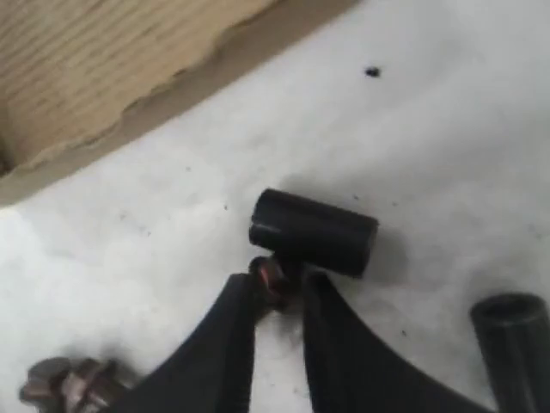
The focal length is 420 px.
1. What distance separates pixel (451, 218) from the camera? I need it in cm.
It's roughly 12.1 centimetres from the lens.
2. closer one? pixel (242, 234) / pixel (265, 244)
Pixel (265, 244) sits closer.
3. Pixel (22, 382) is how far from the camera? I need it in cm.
It's 17.4 centimetres away.
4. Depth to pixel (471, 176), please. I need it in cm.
About 11.8 centimetres from the camera.
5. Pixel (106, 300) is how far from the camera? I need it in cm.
Around 15.8 centimetres.
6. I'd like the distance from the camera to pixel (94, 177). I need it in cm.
Close to 15.4 centimetres.
